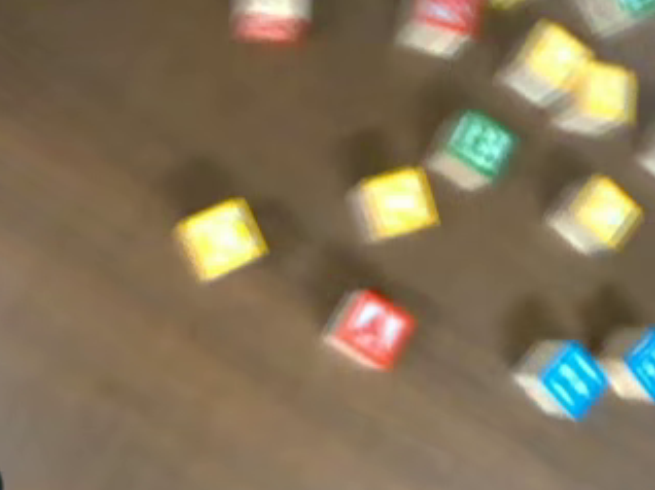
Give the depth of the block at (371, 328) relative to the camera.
roughly 338 millimeters
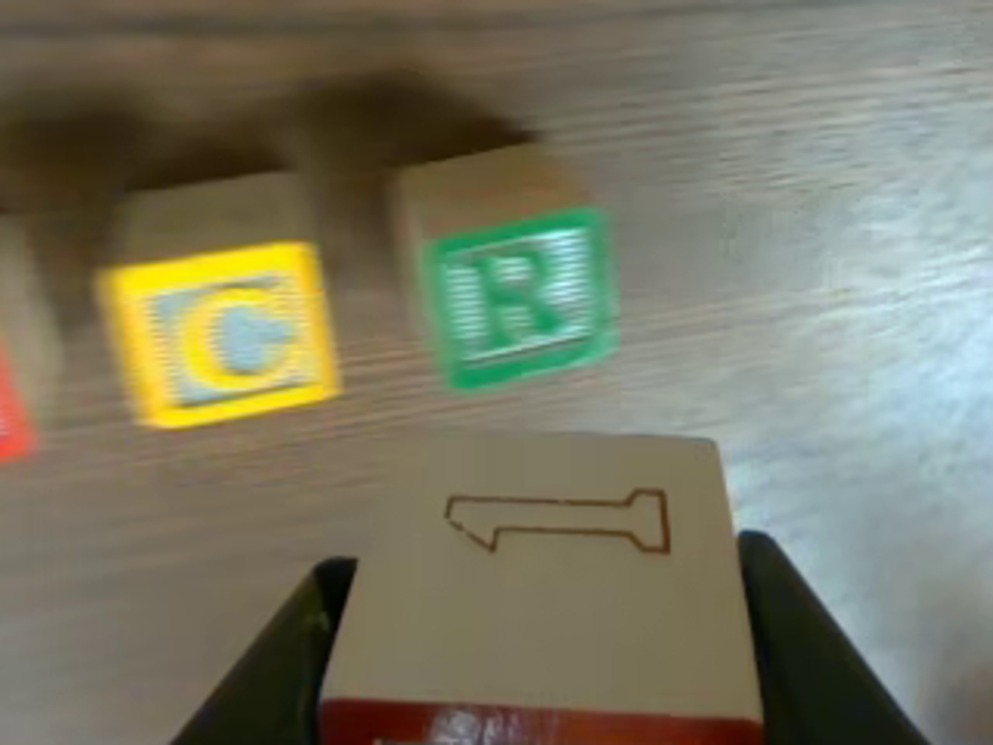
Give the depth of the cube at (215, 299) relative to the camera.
roughly 155 millimeters
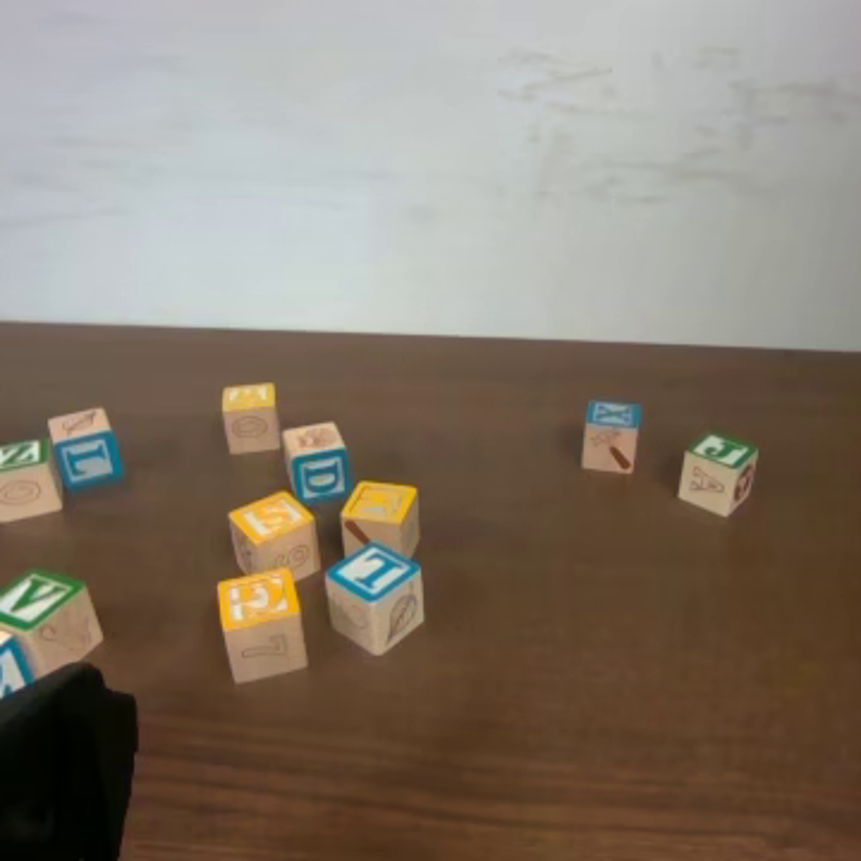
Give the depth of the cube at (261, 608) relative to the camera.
roughly 310 millimeters
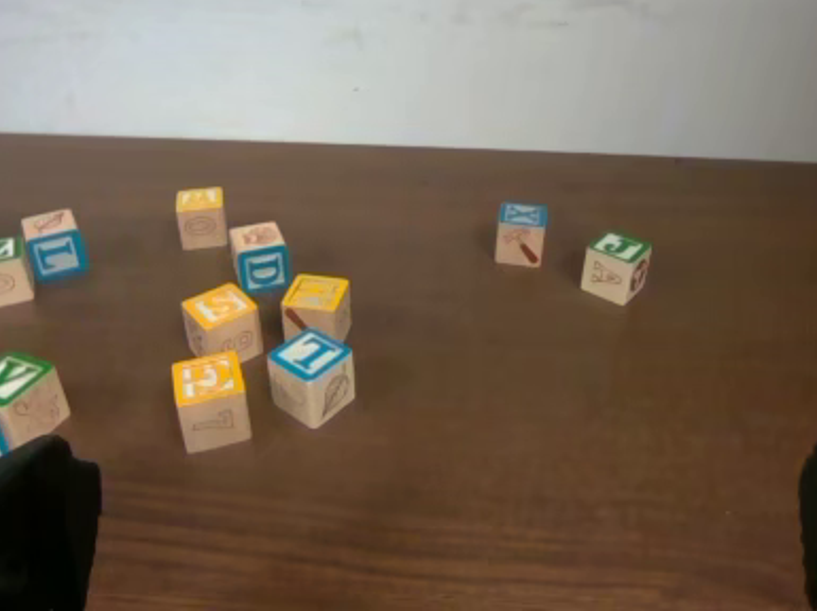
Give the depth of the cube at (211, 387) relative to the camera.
roughly 310 millimeters
